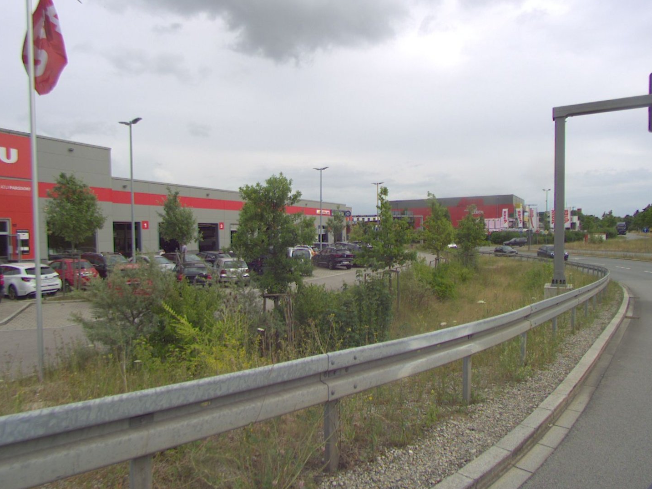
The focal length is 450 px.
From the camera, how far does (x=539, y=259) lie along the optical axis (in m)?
44.0

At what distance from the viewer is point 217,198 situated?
1868 inches

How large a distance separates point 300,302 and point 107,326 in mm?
6843

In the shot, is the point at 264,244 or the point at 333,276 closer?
the point at 264,244

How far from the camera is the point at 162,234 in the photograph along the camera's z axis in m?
25.0

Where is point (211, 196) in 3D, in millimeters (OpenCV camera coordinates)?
(-11907, -4819, 46546)

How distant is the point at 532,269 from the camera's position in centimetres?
4038

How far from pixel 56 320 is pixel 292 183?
29.4 feet

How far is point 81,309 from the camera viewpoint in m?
8.16

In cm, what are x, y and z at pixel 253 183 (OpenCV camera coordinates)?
(-208, -168, 1280)

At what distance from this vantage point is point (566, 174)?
57.8 ft

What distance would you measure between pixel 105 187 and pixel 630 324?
34.9 m

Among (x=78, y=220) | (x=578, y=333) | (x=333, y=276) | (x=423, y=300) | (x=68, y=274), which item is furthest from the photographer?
(x=333, y=276)

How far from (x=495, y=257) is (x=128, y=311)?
53578mm

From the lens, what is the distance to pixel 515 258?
52467 millimetres

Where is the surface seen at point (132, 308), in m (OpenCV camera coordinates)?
(-3.82, 1.21, 8.79)

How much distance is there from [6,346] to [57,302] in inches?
287

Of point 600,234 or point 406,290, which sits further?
point 600,234

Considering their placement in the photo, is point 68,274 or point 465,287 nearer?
point 68,274

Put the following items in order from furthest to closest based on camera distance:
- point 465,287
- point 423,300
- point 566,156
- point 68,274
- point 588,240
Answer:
point 588,240, point 465,287, point 423,300, point 68,274, point 566,156

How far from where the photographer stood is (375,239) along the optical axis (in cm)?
2202

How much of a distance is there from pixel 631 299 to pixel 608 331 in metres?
7.00

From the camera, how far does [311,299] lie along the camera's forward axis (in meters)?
13.9
